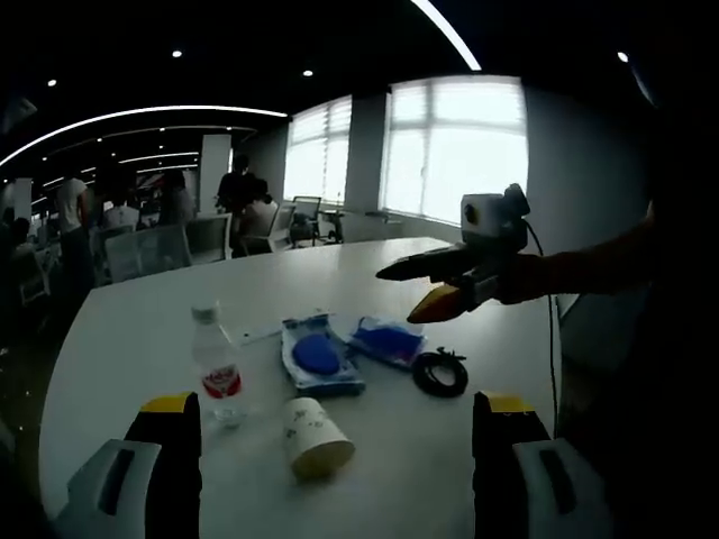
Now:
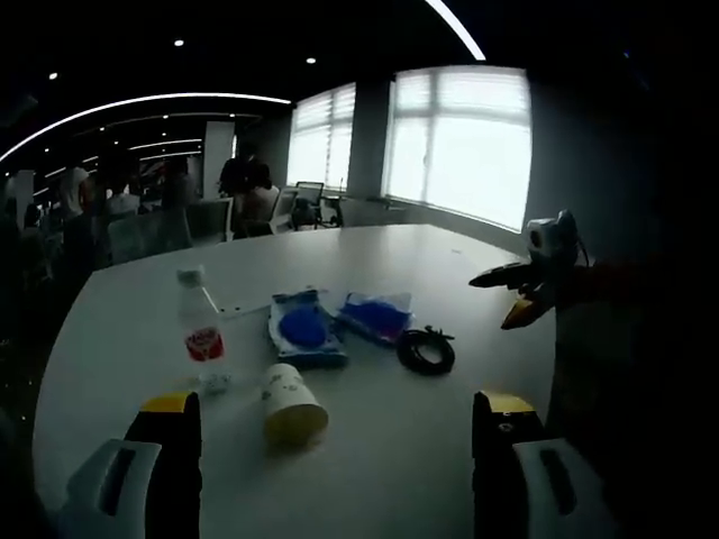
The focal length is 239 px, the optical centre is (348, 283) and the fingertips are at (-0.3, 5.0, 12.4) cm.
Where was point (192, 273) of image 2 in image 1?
[208, 311]
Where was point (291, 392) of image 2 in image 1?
[317, 429]
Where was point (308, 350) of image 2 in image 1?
[326, 380]
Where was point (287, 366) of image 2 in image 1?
[308, 400]
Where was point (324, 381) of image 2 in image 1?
[342, 409]
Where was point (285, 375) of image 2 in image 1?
[309, 411]
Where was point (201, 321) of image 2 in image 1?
[218, 359]
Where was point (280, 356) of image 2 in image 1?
[298, 387]
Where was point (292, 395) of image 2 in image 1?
[319, 432]
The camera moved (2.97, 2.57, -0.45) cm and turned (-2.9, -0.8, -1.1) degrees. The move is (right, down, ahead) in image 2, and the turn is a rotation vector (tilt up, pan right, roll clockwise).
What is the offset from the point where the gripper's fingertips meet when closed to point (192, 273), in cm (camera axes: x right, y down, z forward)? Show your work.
Match in image 1: (208, 311)
Lens distortion: too large to triangulate
Estimated depth: about 22.2 cm
Right of the camera: about -17.1 cm
Down from the camera: about -1.1 cm
Offset = (right, down, depth) - fingertips = (-17.1, -1.1, 22.2) - (-0.3, 5.0, 12.4) = (-16.8, -6.1, 9.8) cm
Between the fingers? no
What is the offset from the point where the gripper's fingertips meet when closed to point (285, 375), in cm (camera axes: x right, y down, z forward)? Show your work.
Match in image 1: (309, 411)
Lens distortion: large, but it mostly cancels out here
Corrected for the turn = (309, 411) rotated by (2.9, 0.8, 1.1) degrees = (311, 395)
Shift in x = 311 - 285 = 26 px
Pixels from centre = 311 - 348 = -37 px
Depth = (focal length * move right - pixels from centre * move ahead) / shift = (239 * 2.97 - (-37) * (-0.45)) / 26 = (709.83 - 16.65) / 26 = 693.18 / 26 = 26.7 cm
Right of the camera: about -7.6 cm
Down from the camera: about 11.2 cm
Offset = (right, down, depth) - fingertips = (-7.6, 11.2, 26.7) - (-0.3, 5.0, 12.4) = (-7.3, 6.2, 14.3) cm
Between the fingers? no
